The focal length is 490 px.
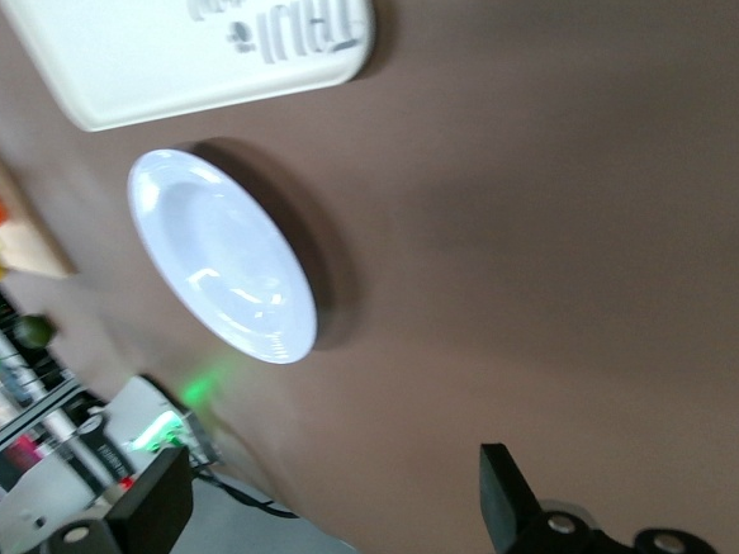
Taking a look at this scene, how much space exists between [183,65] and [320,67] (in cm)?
13.1

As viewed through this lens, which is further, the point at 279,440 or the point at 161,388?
the point at 161,388

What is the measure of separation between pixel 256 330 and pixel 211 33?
0.861 feet

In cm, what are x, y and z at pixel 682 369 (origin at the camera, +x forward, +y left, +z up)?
(26.4, -17.0, -5.0)

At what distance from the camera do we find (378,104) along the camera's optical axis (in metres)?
0.28

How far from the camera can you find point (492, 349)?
13.43 inches

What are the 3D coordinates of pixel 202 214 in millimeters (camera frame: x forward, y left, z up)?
(446, 152, 57)

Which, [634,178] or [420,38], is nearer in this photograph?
[634,178]

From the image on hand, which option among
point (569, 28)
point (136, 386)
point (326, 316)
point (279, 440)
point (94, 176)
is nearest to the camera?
point (569, 28)

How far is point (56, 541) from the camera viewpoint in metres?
0.10

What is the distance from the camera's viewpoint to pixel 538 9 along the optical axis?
20.9cm

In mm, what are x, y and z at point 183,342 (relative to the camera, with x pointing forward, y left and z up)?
(697, 265, -94)

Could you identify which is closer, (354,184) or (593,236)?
(593,236)

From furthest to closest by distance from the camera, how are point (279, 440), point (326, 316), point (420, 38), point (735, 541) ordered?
point (279, 440) > point (326, 316) > point (735, 541) > point (420, 38)

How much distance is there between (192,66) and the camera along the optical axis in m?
0.35

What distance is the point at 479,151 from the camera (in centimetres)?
26.2

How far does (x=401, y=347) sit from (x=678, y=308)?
207 millimetres

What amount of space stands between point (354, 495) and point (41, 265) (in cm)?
67.1

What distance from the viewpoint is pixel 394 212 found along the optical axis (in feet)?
1.06

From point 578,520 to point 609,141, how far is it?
176mm

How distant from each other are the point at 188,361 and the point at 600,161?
0.66m

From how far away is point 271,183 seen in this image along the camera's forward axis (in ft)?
1.24

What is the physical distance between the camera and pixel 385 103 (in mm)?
280
